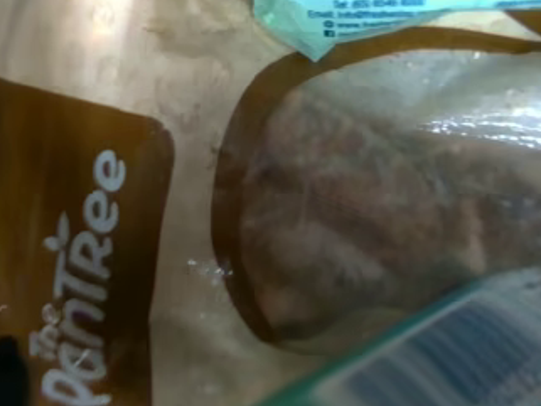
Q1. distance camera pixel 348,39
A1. 99 mm

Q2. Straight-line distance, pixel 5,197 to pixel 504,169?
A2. 97 mm

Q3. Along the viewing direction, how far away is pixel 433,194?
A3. 98 mm

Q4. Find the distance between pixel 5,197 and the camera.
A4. 111 mm

